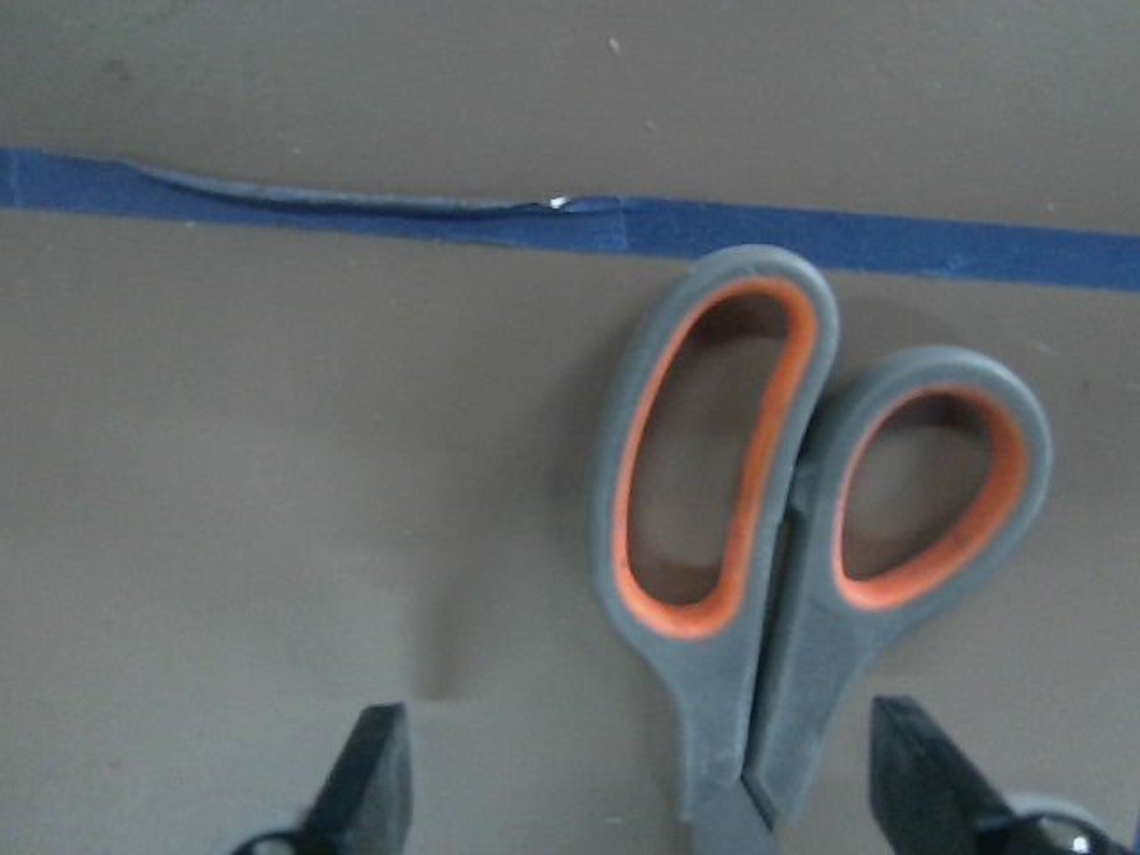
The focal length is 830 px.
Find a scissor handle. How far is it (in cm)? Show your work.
Pixel: (702, 645)
Opposite edges: (594, 502), (773, 542)
Apparent size = sqrt((773 - 594)^2 + (542 - 502)^2) = 183 px
Actual size: about 3.4 cm
Depth = focal length * actual size / apparent size = 830 * 3.4 / 183 = 15.4 cm
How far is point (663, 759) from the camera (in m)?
0.162
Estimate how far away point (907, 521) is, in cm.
15.6
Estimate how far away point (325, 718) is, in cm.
15.7
